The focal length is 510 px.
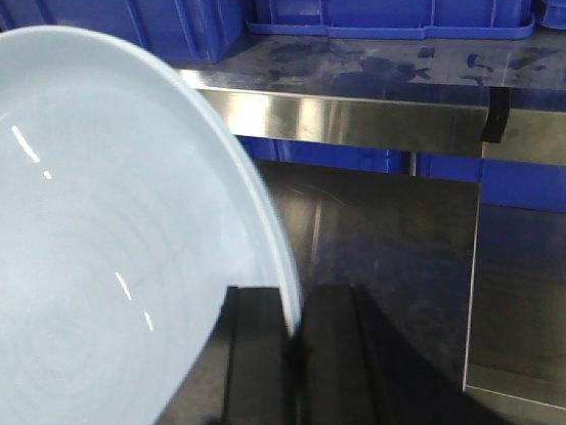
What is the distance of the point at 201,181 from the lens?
149 mm

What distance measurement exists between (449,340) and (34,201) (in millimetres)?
336

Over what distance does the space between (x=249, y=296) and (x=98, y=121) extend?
8.5cm

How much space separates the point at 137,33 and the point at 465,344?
0.492m

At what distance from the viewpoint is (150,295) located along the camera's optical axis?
159 millimetres

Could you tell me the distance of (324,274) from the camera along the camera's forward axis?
479 millimetres

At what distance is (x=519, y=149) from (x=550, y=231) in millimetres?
658

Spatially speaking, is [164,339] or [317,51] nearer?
[164,339]

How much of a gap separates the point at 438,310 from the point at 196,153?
339 mm

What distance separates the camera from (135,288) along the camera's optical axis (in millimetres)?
161

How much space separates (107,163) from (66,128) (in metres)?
0.019

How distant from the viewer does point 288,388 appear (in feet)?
0.284

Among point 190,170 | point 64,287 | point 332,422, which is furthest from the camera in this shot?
point 64,287

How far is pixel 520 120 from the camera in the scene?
1.487 ft

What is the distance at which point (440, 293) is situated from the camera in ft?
1.450

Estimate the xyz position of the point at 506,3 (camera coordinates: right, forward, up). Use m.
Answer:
(0.231, 0.513, 0.217)

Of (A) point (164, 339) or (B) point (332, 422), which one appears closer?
(B) point (332, 422)

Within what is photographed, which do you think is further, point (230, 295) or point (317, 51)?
point (317, 51)

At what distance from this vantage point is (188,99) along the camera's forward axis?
5.11 inches

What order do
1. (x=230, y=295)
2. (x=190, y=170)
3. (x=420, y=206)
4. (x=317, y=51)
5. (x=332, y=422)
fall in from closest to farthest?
(x=332, y=422)
(x=230, y=295)
(x=190, y=170)
(x=420, y=206)
(x=317, y=51)

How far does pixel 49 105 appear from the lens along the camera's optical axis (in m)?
0.167

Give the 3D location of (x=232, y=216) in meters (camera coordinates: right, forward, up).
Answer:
(-0.014, 0.142, -0.001)

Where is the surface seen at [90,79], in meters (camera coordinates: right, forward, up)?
(-0.060, 0.158, 0.041)
